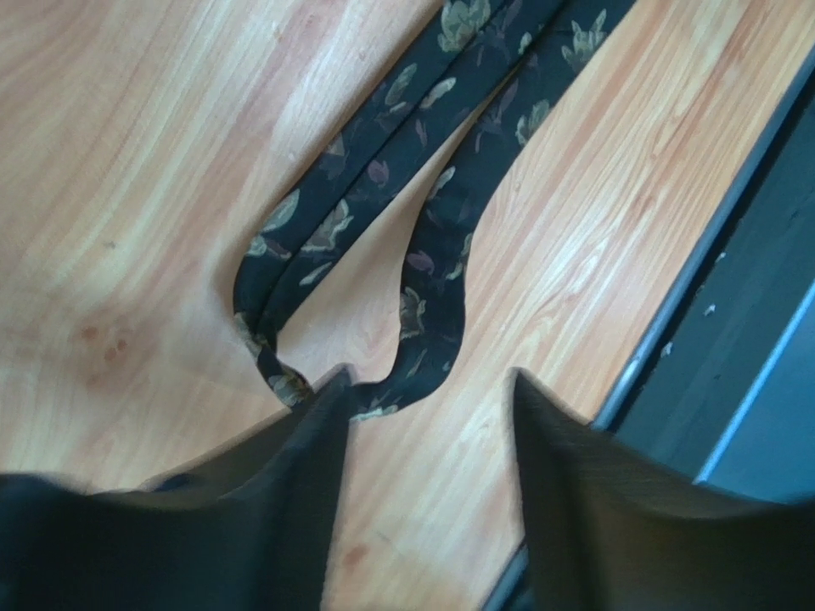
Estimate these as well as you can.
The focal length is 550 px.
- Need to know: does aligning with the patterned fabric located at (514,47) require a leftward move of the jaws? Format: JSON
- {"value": false}
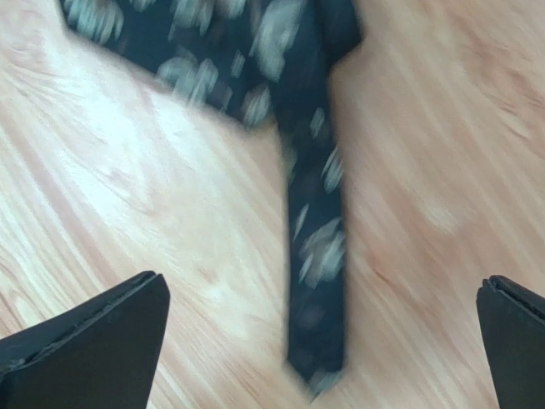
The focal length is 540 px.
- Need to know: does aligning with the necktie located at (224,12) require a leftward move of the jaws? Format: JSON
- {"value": true}
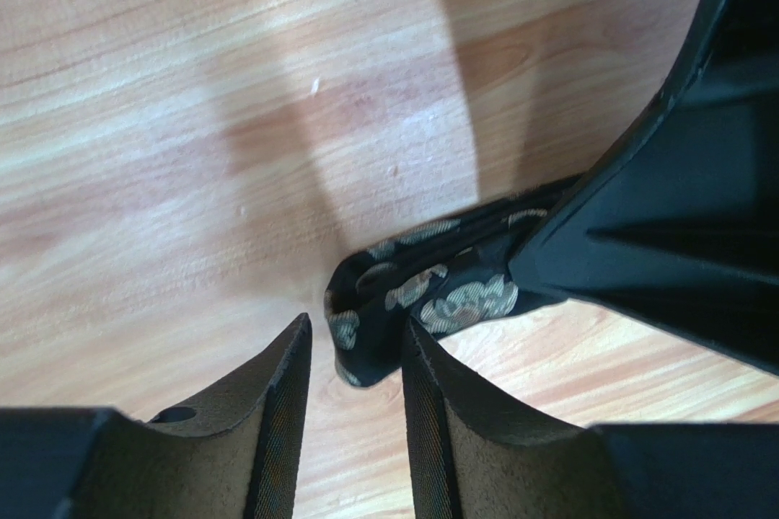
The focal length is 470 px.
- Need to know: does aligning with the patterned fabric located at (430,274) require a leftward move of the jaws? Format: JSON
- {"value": false}
